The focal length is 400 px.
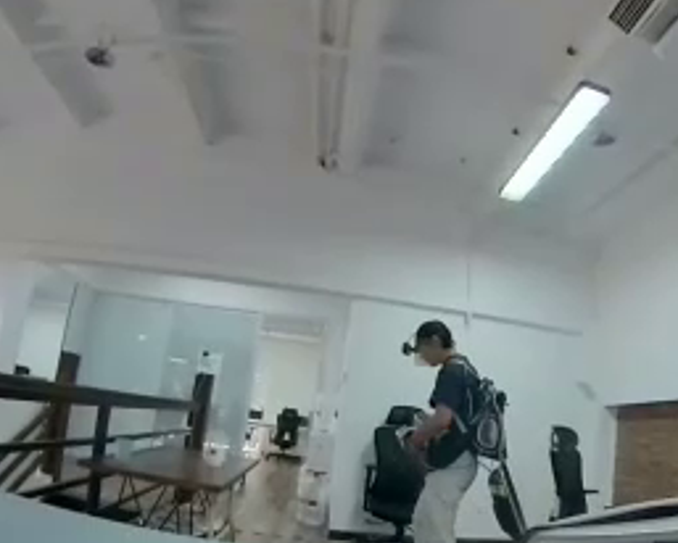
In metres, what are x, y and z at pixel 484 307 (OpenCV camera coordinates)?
(1.327, 0.303, 3.497)

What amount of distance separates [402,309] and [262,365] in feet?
7.847

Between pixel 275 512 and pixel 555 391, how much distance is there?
3.013 metres

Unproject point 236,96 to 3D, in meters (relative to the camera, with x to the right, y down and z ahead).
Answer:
(-0.896, -1.546, 3.423)

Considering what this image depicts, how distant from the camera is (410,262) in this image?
3600mm

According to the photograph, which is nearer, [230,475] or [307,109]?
[230,475]

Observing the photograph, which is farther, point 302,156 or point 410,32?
point 302,156

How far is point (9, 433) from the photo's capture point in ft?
8.097

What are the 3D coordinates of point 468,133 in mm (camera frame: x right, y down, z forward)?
(1059, -1187, 3238)

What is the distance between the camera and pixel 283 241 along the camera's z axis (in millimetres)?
3607

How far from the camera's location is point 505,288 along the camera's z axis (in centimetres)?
357.7

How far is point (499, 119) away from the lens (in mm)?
3004

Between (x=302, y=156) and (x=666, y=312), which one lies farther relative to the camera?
(x=302, y=156)

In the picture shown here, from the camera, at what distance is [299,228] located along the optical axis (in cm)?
365.7

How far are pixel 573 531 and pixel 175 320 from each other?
540.7cm

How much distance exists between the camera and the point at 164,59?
2.807 metres

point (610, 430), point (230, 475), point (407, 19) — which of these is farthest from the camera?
point (610, 430)

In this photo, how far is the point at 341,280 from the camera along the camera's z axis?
350.7cm

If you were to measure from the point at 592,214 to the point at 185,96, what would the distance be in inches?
150.38

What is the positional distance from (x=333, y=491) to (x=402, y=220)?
2.520 m

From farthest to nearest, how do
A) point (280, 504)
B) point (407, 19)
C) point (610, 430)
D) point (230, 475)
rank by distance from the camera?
point (280, 504)
point (610, 430)
point (407, 19)
point (230, 475)

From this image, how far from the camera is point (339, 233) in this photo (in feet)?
11.994

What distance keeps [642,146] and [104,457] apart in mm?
4000
